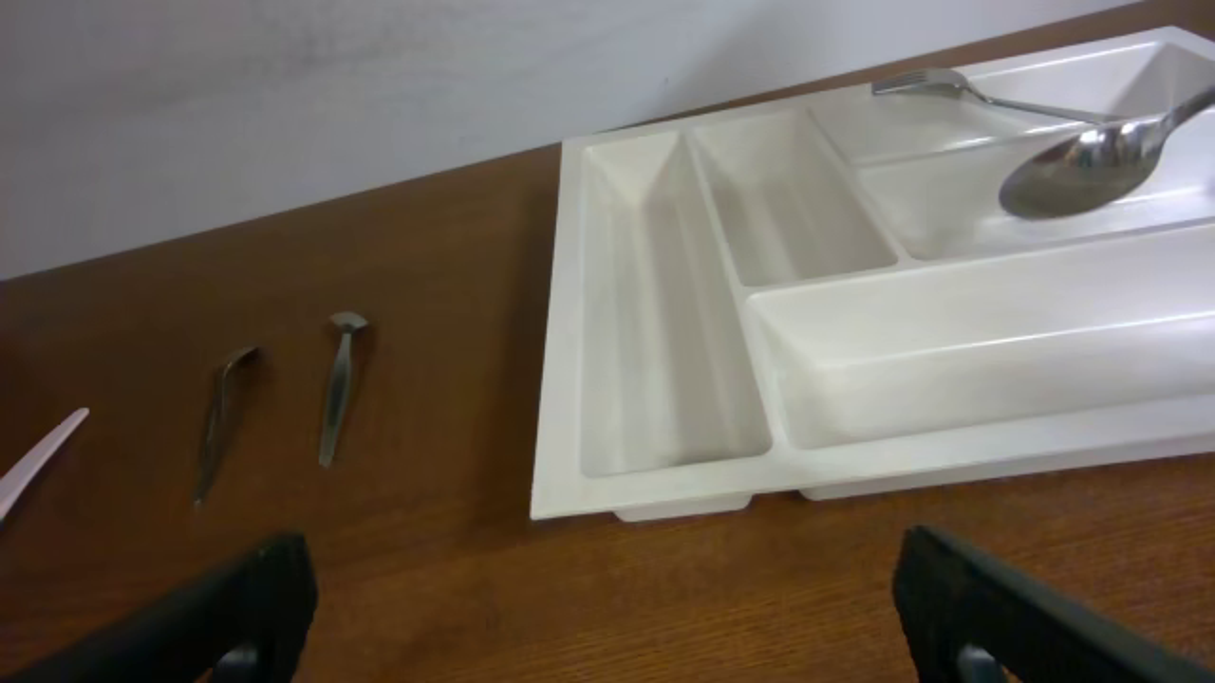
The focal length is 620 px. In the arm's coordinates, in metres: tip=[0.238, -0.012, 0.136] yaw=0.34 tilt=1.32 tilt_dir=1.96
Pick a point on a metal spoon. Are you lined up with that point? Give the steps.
Metal spoon: pixel (348, 321)
Where the gripper would land if it went straight down: below the picture
Error right in the picture ≈ -0.203 m
Error up in the picture ≈ 0.269 m
Picture right, in the arm's axes = (cos(yaw), sin(yaw)) = (cos(0.34), sin(0.34)) = (0.943, 0.333)
Picture up, in the arm's axes = (-sin(yaw), cos(yaw)) = (-0.333, 0.943)
Move = error right * picture right + error up * picture up = -0.203 * (0.943, 0.333) + 0.269 * (-0.333, 0.943) = (-0.281, 0.186) m
New position = tip + move = (0.238, -0.012) + (-0.281, 0.186) = (-0.043, 0.174) m
Length of the move = sqrt((-0.281)^2 + 0.186^2) = 0.337 m
Lined up (within 0.02 m)? 0.337 >= 0.02, so no
